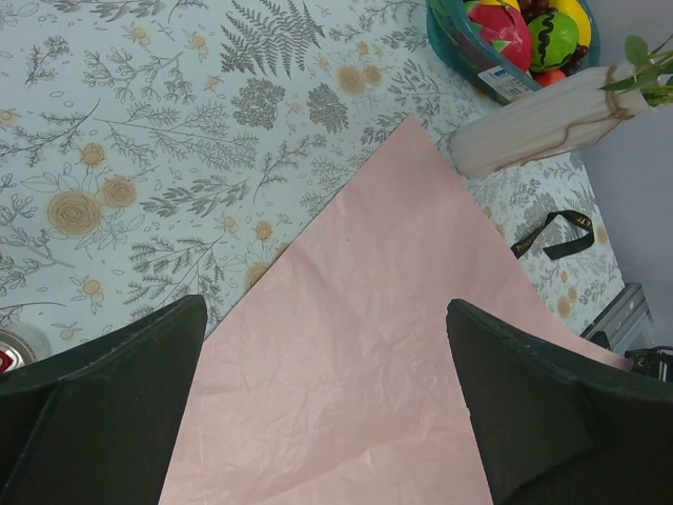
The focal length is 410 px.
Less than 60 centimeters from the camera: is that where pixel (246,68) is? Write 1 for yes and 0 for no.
1
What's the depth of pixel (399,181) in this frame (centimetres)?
about 54.8 centimeters
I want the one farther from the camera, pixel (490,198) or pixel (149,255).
pixel (490,198)
